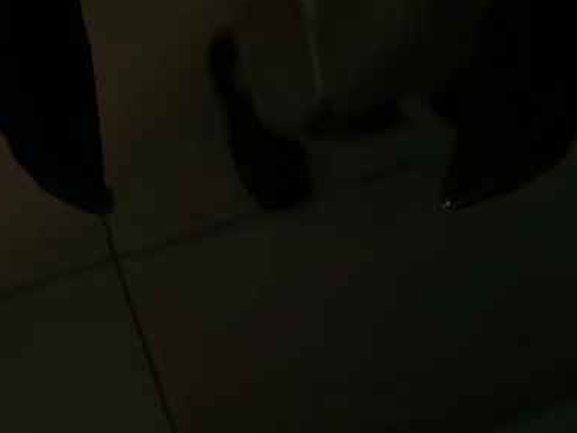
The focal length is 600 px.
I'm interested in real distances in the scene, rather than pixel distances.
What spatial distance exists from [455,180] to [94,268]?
54.7cm

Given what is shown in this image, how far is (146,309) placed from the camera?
61.2 cm

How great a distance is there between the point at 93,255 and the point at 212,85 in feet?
0.693

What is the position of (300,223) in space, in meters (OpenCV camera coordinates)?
(0.011, 0.008, 0.630)

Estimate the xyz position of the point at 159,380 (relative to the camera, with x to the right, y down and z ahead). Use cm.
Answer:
(-13.6, 17.3, 61.1)

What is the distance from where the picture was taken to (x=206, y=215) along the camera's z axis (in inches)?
24.35

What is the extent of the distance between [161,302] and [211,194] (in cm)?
12.4

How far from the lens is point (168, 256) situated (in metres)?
0.616

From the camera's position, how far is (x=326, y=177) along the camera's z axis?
2.070ft

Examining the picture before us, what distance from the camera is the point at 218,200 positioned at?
2.031 feet

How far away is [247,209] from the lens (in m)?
0.622

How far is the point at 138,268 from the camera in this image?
0.612 m

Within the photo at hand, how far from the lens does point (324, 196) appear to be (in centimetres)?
63.2

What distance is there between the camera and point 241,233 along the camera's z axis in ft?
2.044

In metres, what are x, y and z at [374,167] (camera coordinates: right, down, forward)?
(0.087, -0.049, 0.638)

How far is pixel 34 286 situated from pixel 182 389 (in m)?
0.189
